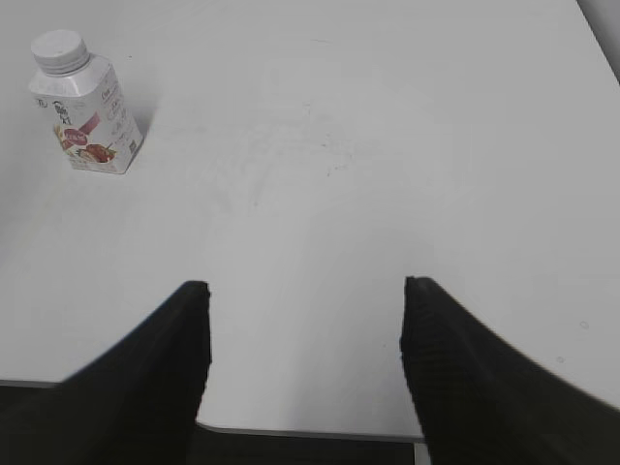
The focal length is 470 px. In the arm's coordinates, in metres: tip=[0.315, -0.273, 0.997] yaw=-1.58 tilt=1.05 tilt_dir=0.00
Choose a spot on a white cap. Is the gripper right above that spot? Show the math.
White cap: pixel (59, 50)
Spot straight below the gripper: (311, 463)
Gap right in the picture ≈ -0.190 m
Gap up in the picture ≈ 0.275 m
Picture right, in the arm's axes = (cos(yaw), sin(yaw)) = (cos(-1.58), sin(-1.58)) = (-0.009, -1.000)
Picture up, in the arm's axes = (-sin(yaw), cos(yaw)) = (1.000, -0.009)
Move = gap right × picture right + gap up × picture up = -0.190 × (-0.009, -1.000) + 0.275 × (1.000, -0.009) = (0.277, 0.188) m
New position = tip + move = (0.315, -0.273) + (0.277, 0.188) = (0.592, -0.085) m
Length of the move = √(0.277² + 0.188²) = 0.335 m
Lined up (within 0.02 m)? 0.335 ≥ 0.02, so no
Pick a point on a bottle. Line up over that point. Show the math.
Bottle: pixel (74, 86)
Spot straight below the gripper: (311, 463)
Gap right in the picture ≈ -0.184 m
Gap up in the picture ≈ 0.263 m
Picture right, in the arm's axes = (cos(yaw), sin(yaw)) = (cos(-1.58), sin(-1.58)) = (-0.009, -1.000)
Picture up, in the arm's axes = (-sin(yaw), cos(yaw)) = (1.000, -0.009)
Move = gap right × picture right + gap up × picture up = -0.184 × (-0.009, -1.000) + 0.263 × (1.000, -0.009) = (0.265, 0.182) m
New position = tip + move = (0.315, -0.273) + (0.265, 0.182) = (0.580, -0.091) m
Length of the move = √(0.265² + 0.182²) = 0.321 m
Lined up already (within 0.02 m)? 0.321 ≥ 0.02, so no
